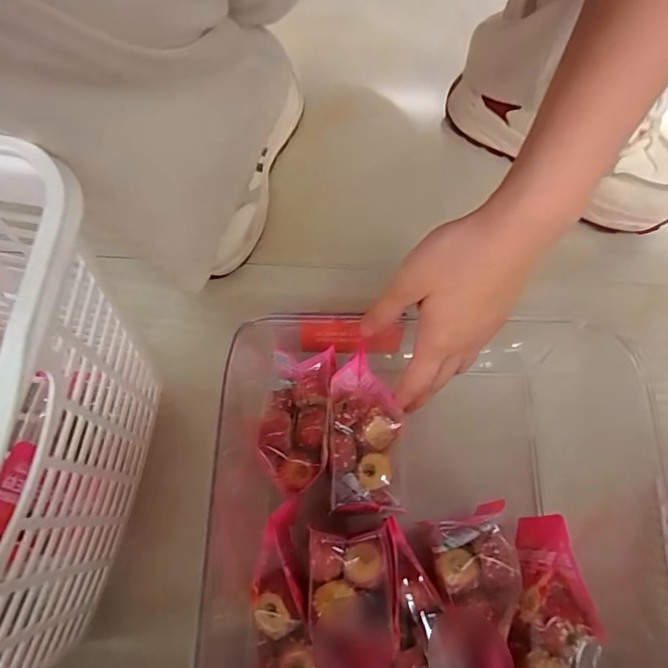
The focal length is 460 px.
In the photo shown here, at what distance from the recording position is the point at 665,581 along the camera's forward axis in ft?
1.114

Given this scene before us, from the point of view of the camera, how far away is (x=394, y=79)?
0.652 m

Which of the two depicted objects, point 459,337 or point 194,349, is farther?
point 194,349

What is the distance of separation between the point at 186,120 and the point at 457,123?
30.4cm

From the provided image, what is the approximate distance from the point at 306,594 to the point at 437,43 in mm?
655

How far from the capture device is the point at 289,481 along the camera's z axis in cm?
33.3

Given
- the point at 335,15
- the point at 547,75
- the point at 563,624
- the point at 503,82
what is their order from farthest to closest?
the point at 335,15
the point at 503,82
the point at 547,75
the point at 563,624

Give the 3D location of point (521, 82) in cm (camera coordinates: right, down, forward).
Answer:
(16.6, -21.8, 43.5)

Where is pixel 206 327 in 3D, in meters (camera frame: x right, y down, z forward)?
(-0.121, -0.002, 0.441)

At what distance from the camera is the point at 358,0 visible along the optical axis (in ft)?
2.080

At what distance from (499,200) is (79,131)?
0.712 ft

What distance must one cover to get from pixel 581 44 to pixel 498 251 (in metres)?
0.095

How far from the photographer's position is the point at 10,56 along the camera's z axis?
189mm

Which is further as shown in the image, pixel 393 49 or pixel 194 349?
pixel 393 49

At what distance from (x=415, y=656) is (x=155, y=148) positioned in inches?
14.57

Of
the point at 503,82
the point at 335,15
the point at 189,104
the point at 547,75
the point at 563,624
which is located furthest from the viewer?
the point at 335,15

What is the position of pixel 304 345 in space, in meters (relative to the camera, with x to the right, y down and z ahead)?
(-0.024, 0.013, 0.376)

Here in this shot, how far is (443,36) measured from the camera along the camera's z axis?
2.063ft

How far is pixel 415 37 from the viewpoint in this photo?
633 mm

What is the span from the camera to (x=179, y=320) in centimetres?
43.2

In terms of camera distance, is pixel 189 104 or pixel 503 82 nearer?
pixel 189 104

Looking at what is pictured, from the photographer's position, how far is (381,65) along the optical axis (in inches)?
25.64

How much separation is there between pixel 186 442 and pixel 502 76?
1.449 ft
